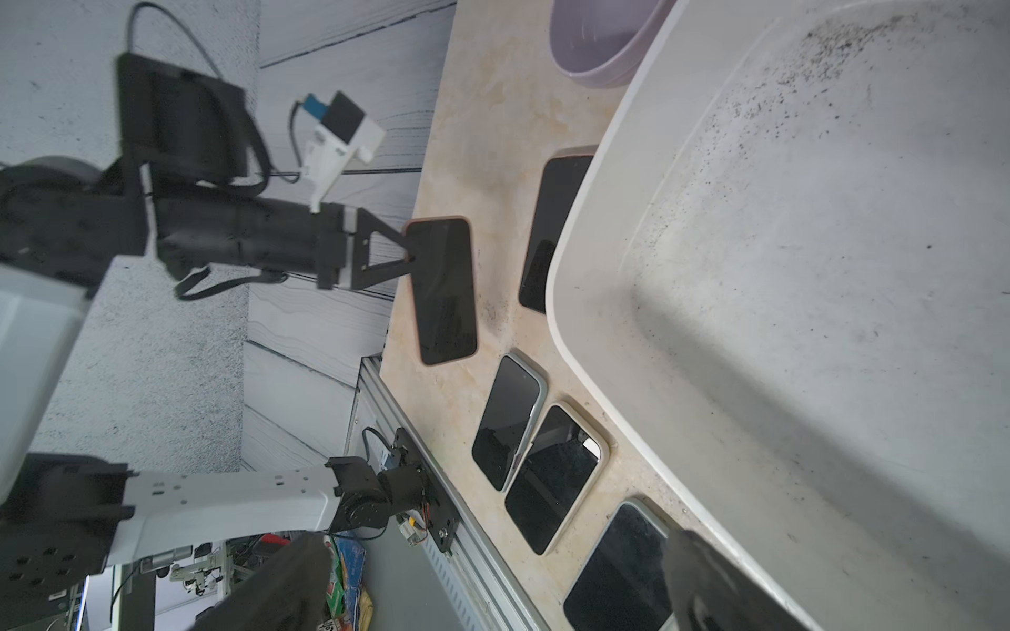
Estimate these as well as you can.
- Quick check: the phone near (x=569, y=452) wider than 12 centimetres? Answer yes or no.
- no
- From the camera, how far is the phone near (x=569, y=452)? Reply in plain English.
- Somewhere near 34.8 centimetres.
